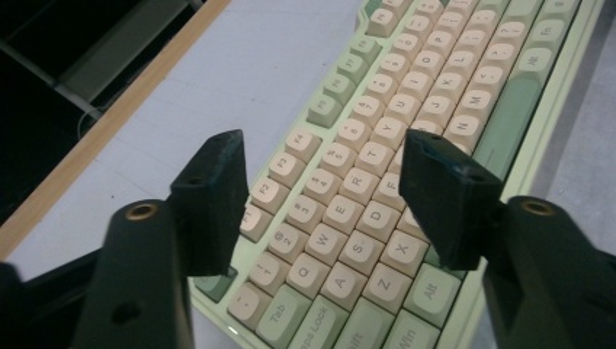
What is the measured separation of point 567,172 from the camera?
0.549 ft

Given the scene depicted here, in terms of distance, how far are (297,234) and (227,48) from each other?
0.886 feet

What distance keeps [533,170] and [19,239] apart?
45.2cm

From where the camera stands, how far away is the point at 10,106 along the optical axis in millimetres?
1233

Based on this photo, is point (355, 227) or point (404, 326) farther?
point (355, 227)

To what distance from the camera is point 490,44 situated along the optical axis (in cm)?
19.6

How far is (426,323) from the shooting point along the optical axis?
13.3 centimetres

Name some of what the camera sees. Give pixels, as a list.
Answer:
- keyboard (407, 124)

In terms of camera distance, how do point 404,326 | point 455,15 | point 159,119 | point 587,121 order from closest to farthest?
point 404,326
point 587,121
point 455,15
point 159,119

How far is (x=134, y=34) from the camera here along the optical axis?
1455 millimetres

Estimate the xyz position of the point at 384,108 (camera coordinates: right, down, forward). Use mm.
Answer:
(47, -41, 196)

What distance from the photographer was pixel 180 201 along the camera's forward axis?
7.7cm

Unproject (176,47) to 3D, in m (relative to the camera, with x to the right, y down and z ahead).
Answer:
(-0.185, -0.179, 0.439)

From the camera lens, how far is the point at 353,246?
15.8 cm

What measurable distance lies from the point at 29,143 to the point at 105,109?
0.316m

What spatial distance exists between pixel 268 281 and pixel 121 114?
352 mm

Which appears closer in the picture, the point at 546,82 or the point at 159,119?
the point at 546,82

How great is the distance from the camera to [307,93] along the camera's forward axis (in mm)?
272
